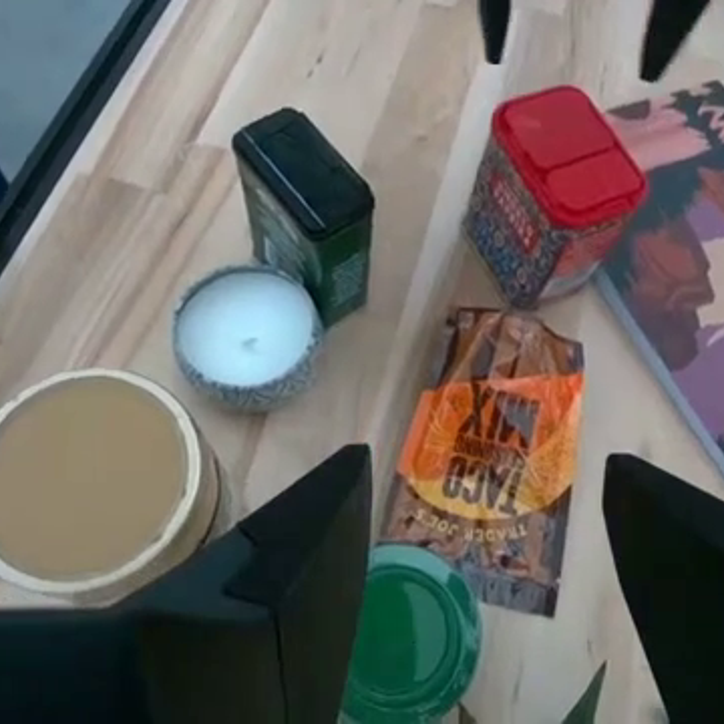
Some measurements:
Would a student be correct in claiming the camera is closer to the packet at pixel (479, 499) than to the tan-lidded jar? no
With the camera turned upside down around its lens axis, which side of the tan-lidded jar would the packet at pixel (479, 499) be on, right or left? left
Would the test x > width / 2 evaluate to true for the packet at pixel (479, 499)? yes
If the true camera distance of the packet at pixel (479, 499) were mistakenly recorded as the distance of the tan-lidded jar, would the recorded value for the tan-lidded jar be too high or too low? too high
